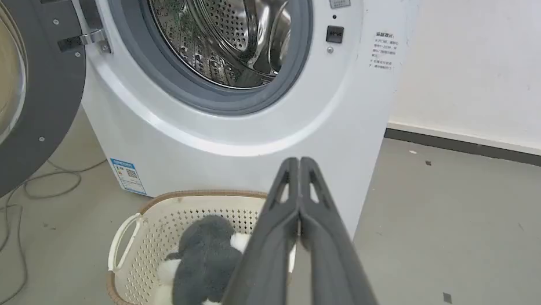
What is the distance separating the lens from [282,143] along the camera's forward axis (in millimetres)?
519

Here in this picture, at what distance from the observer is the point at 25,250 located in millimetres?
687

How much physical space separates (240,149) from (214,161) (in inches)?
2.69

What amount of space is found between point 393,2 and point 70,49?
0.50 meters

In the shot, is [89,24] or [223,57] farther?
[223,57]

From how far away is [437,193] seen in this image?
79.4 cm

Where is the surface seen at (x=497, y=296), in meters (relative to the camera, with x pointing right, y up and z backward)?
(0.488, -0.311, -0.556)

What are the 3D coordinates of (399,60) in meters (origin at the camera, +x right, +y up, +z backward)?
(0.170, 0.121, -0.357)

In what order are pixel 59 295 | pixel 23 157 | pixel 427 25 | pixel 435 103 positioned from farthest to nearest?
1. pixel 435 103
2. pixel 427 25
3. pixel 59 295
4. pixel 23 157

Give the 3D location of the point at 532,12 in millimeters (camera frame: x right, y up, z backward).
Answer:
(673, 361, -647)

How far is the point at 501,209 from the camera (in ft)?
2.42

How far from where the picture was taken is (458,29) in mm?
729

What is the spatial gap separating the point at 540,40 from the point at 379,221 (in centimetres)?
65.0

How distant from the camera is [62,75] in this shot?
48.2cm

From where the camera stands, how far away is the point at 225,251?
0.54 metres

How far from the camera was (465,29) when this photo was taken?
72.3 cm

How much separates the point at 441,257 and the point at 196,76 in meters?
0.69

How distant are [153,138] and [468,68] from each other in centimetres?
86.7

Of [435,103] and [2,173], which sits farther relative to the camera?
[435,103]

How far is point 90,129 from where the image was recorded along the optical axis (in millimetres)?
1074

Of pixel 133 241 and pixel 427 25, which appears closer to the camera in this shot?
pixel 133 241

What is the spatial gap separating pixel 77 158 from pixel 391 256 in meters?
0.98

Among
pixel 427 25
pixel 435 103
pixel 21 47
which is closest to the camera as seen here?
pixel 21 47
